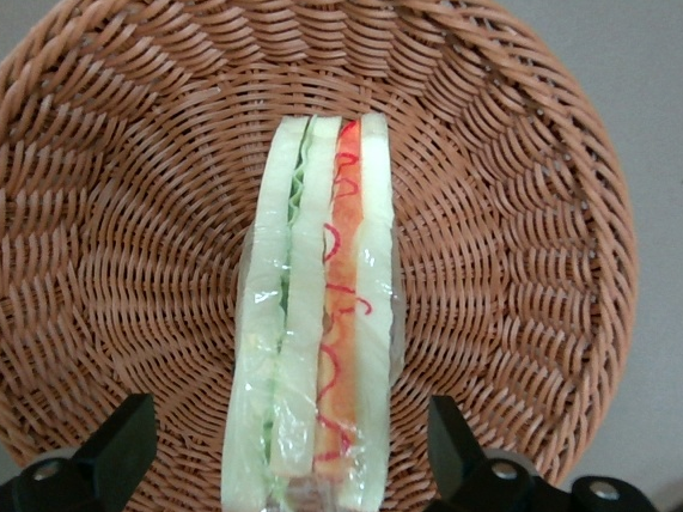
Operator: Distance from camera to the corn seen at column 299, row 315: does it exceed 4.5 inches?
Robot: Not found.
